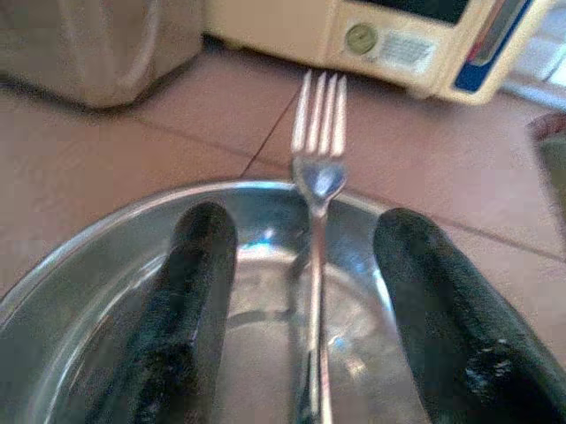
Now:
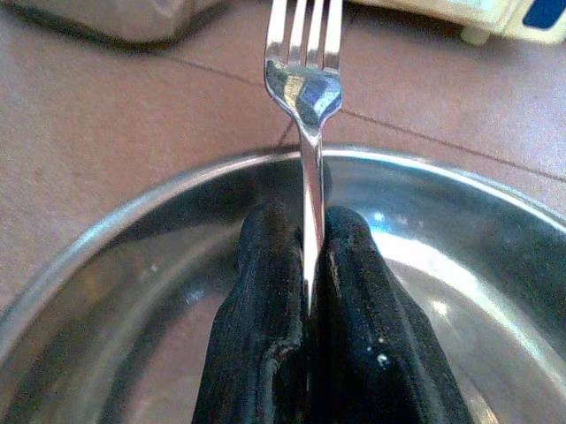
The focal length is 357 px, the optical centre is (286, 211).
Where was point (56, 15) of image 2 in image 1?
[25, 85]
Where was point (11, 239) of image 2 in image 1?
out of view
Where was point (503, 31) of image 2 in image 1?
[437, 92]
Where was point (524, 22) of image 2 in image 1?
[456, 85]
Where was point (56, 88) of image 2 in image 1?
[23, 151]
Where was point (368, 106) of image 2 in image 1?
hidden
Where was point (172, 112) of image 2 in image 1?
[130, 173]
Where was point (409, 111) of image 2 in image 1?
[350, 168]
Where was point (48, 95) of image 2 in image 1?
[14, 159]
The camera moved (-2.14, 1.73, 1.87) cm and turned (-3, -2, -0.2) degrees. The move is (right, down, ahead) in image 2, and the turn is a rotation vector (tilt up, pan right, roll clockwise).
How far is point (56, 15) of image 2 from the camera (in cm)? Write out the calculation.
Match in image 1: (25, 85)
Lens distortion: small
Without the rotation = (25, 85) rotated by (3, 2, 0.2) degrees = (39, 66)
Parallax in y = 66 - 15 = 51 px
Pixels from centre = 66 - 211 = -145 px
Depth = (focal length × move down - pixels from centre × move ahead) / parallax = (357 × 1.73 - (-145) × 1.87) / 51 = (617.61 - (-271.15)) / 51 = 888.76 / 51 = 17.4 cm
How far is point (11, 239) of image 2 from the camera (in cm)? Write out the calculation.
Match in image 1: out of view, so can't triangulate
Estimated depth ≈ 11.7 cm
